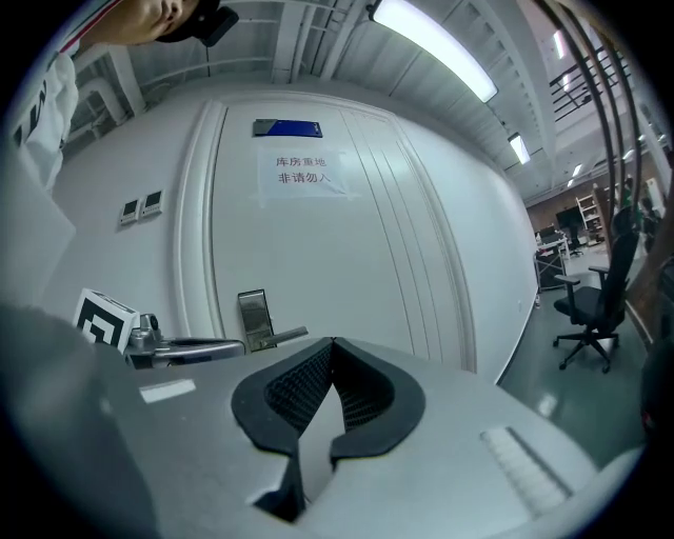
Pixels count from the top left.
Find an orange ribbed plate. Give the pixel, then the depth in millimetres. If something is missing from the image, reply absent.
absent
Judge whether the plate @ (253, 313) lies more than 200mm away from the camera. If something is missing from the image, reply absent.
yes
